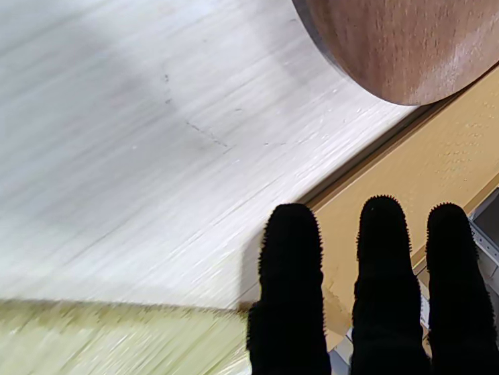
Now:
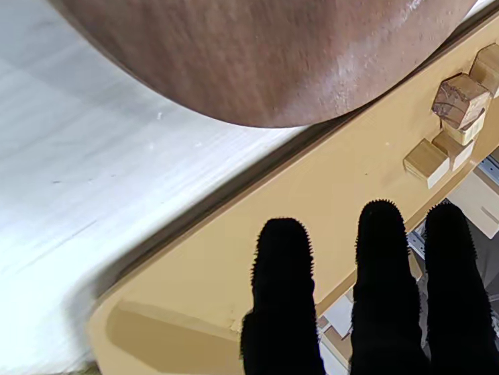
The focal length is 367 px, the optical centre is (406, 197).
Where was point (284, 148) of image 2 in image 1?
[398, 126]
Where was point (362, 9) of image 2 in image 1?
[481, 5]
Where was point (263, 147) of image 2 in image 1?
[386, 123]
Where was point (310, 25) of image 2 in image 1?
[448, 19]
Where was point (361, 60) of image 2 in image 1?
[470, 48]
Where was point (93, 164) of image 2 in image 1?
[287, 131]
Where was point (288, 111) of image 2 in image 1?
[417, 91]
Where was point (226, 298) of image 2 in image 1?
[333, 259]
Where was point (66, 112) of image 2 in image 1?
[285, 88]
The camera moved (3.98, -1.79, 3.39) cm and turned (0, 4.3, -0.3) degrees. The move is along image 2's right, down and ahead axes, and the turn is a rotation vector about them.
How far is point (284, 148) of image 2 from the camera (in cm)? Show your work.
Match in image 1: (398, 126)
Lens distortion: small
Without the rotation = (398, 126) rotated by (0, -4.3, 0.3) degrees = (371, 126)
Parallax in x = 371 − 284 = 87 px
Pixels from centre = 371 − 406 = -35 px
Depth = (focal length × move right − pixels from centre × move ahead) / parallax = (367 × 3.98 − (-35) × 3.39) / 87 = (1460.66 − (-118.65)) / 87 = 1579.31 / 87 = 18.2 cm
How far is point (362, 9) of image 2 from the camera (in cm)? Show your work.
Match in image 1: (481, 5)
Lens distortion: small
Without the rotation = (481, 5) rotated by (0, -4.3, 0.3) degrees = (454, 8)
Parallax in x = 454 − 362 = 92 px
Pixels from centre = 454 − 406 = 48 px
Depth = (focal length × move right − pixels from centre × move ahead) / parallax = (367 × 3.98 − 48 × 3.39) / 92 = (1460.66 − 162.72) / 92 = 1297.94 / 92 = 14.1 cm
